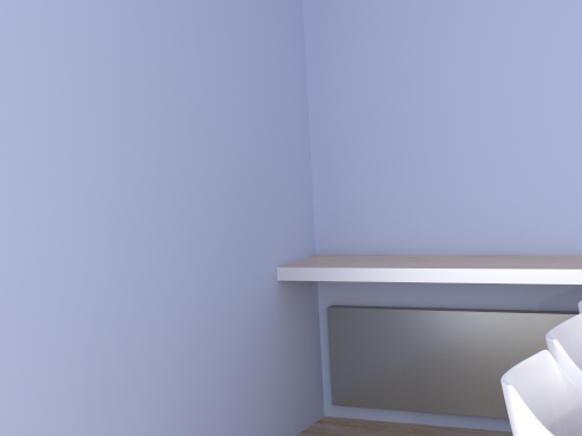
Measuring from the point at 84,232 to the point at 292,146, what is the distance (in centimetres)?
172

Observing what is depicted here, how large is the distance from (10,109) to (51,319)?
2.25 ft

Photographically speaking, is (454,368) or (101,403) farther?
(454,368)

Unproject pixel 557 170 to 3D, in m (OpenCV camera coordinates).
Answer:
(1.18, -0.21, 4.65)

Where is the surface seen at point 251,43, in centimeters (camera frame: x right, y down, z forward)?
(-18, -78, 457)

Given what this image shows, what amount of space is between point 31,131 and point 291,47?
2.02m

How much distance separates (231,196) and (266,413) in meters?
1.04

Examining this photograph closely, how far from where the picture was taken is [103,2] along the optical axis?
354 cm

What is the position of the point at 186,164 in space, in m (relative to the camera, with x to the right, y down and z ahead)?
(-0.42, -0.21, 4.03)

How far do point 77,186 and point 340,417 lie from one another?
7.72 ft

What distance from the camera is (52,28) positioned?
3.28m

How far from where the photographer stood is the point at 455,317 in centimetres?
482

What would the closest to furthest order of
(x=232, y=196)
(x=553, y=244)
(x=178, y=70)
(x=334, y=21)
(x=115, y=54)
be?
(x=115, y=54)
(x=178, y=70)
(x=232, y=196)
(x=553, y=244)
(x=334, y=21)

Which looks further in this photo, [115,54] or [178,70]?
[178,70]

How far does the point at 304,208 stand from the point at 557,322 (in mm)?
1302

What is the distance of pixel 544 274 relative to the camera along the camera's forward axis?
4.25 m

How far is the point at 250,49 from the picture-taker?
4557 millimetres

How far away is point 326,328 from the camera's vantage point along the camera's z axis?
17.0 feet

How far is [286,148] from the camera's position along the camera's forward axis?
4876 millimetres

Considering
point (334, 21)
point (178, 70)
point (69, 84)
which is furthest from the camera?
point (334, 21)

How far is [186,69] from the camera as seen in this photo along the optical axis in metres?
4.05

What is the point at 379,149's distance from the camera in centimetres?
498

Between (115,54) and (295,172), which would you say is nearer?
(115,54)
